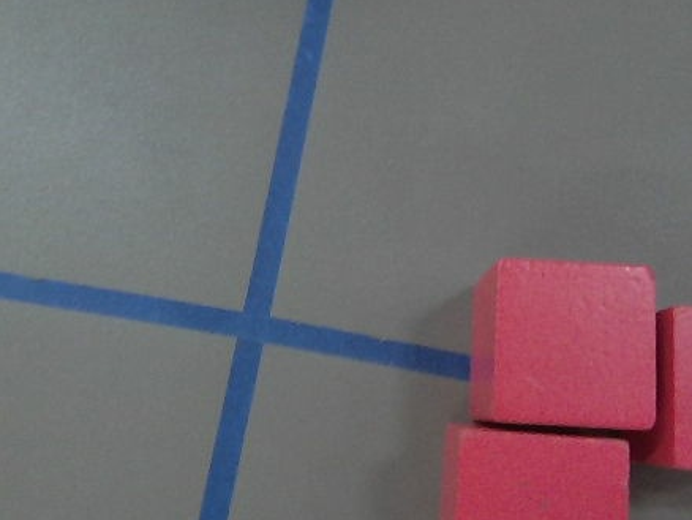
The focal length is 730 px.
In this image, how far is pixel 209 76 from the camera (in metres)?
0.291

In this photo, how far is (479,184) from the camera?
0.280 metres

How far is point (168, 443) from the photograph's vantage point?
26.5 cm

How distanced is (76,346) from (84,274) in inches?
1.07

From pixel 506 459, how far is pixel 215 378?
0.111m

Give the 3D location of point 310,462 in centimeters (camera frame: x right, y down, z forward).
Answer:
(-1.3, 7.3, 26.2)

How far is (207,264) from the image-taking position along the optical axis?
27.7cm

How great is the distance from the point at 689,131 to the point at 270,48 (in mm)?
166

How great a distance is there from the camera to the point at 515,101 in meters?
0.286

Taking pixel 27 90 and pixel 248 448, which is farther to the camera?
pixel 27 90

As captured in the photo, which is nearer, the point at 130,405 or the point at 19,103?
the point at 130,405

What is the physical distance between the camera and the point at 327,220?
0.279 meters

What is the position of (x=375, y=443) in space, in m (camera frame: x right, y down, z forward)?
(0.011, 0.066, 0.262)

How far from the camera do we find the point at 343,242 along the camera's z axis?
277 mm

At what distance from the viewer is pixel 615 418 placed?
0.215m

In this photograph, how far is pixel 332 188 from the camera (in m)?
0.281

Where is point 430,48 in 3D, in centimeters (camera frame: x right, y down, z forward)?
(3.3, -8.3, 29.1)

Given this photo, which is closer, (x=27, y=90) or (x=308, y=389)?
(x=308, y=389)

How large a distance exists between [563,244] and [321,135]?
0.332 feet

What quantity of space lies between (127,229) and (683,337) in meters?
0.198

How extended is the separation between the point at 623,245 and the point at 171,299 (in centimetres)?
17.1
